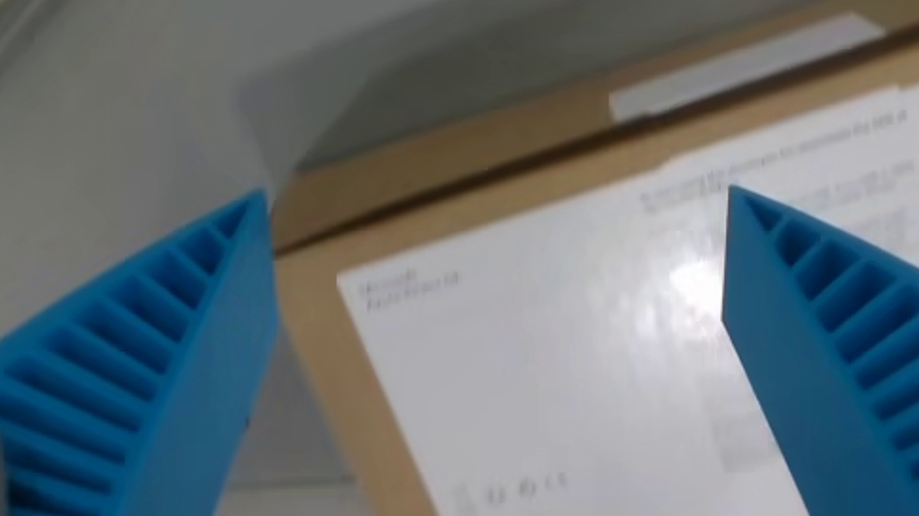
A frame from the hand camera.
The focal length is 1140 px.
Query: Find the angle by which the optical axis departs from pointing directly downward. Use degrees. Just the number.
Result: 27
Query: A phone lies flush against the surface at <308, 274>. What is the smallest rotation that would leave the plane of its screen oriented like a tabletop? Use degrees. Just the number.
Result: 5
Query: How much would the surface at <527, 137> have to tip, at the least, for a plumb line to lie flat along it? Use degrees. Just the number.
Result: 4
